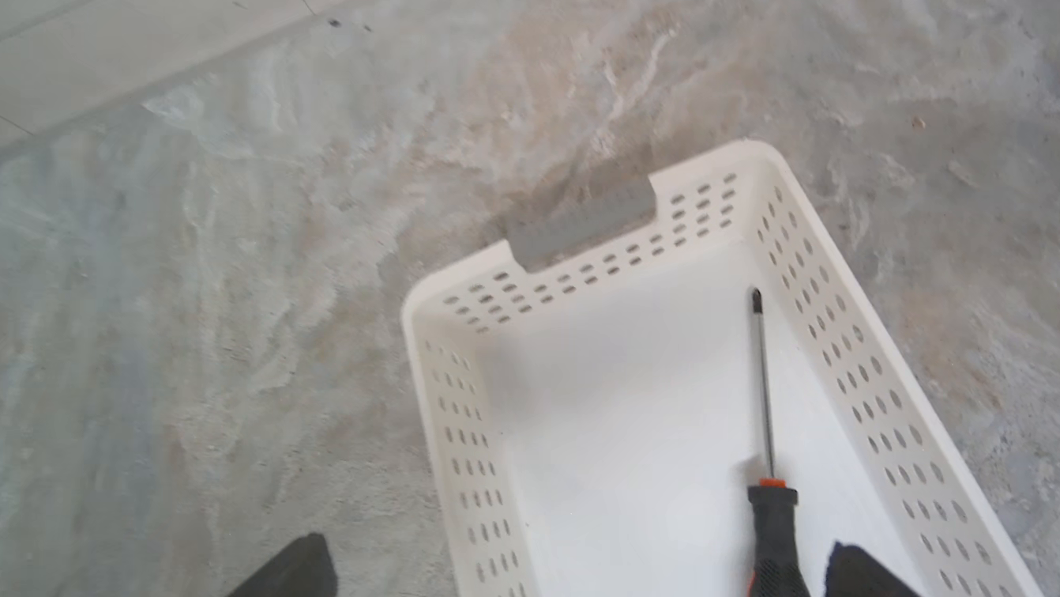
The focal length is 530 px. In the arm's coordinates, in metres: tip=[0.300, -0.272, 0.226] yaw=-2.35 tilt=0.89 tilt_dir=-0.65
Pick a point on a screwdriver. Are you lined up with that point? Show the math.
Screwdriver: at (778, 591)
Spot straight below the gripper: (651, 501)
Gap right in the image: about 0.061 m
Gap up in the image: about -0.036 m
Image right, in the arm's axes = (cos(yaw), sin(yaw)) = (cos(-2.35), sin(-2.35)) = (-0.703, -0.711)
Image up, in the arm's axes = (-sin(yaw), cos(yaw)) = (0.711, -0.703)
Move = gap right * image right + gap up * image up = 0.061 * (-0.703, -0.711) + (-0.036) * (0.711, -0.703) = (-0.068, -0.018) m
New position = tip + move = (0.300, -0.272) + (-0.068, -0.018) = (0.232, -0.290) m
Distance to move = sqrt((-0.068)^2 + (-0.018)^2) = 0.070 m
Lined up (within 0.02 m)? 0.070 >= 0.02, so no
